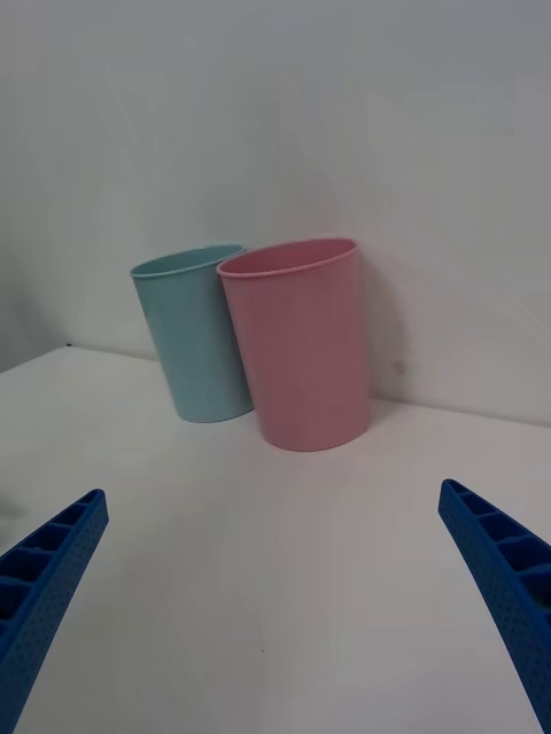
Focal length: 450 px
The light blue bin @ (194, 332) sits 0.58 meters from the camera.
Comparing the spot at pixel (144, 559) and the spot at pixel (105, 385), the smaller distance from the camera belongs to the spot at pixel (144, 559).
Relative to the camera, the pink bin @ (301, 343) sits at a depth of 0.48 meters.
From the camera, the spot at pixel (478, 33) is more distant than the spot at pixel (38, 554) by 0.28 meters.
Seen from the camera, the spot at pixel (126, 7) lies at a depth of 0.60 meters.
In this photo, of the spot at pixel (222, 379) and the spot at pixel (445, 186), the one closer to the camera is the spot at pixel (445, 186).
